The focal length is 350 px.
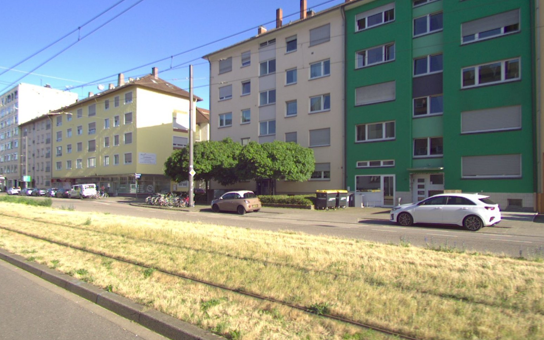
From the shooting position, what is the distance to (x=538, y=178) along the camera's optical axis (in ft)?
67.1

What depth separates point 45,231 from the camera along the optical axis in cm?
951

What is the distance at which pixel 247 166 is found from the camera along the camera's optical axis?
26754mm

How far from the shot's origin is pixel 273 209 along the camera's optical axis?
25.2 meters

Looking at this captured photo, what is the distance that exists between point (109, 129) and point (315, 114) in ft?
119

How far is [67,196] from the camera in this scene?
50410 millimetres

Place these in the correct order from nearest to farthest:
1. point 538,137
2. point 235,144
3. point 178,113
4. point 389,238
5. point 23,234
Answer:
point 23,234
point 389,238
point 538,137
point 235,144
point 178,113

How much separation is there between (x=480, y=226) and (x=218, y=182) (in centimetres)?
2689

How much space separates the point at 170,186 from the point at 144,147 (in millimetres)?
6756

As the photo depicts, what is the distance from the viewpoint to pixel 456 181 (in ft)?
75.8

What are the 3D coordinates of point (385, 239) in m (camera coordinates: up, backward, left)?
(-1.99, -10.36, -3.29)

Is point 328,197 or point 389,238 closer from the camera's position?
point 389,238

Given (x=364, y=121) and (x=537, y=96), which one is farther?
(x=364, y=121)

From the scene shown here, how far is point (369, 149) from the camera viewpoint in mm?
26810

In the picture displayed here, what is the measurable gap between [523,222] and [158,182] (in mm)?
44254

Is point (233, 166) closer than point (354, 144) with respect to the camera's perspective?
No

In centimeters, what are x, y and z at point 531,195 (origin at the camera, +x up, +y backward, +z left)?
(-143, -2070, -1483)

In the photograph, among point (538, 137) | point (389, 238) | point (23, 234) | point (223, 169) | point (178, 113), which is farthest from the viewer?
point (178, 113)

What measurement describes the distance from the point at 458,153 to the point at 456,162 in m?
0.58

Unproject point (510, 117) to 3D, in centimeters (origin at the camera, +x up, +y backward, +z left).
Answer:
(302, -2153, -1415)

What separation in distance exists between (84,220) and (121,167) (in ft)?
133

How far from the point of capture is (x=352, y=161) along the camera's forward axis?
90.6 ft

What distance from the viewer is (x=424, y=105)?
82.5 feet
